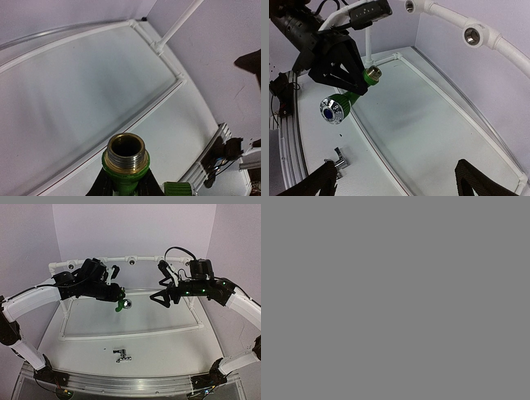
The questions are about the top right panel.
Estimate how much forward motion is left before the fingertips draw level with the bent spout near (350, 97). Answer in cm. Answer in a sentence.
Projected onto the approach axis, the distance from the fingertips to the bent spout near (350, 97) comes to 13.3 cm.
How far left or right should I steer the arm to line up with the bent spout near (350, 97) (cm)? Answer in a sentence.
For the fingers to line up with the bent spout near (350, 97), the hand should shift 7.5 cm to the left.
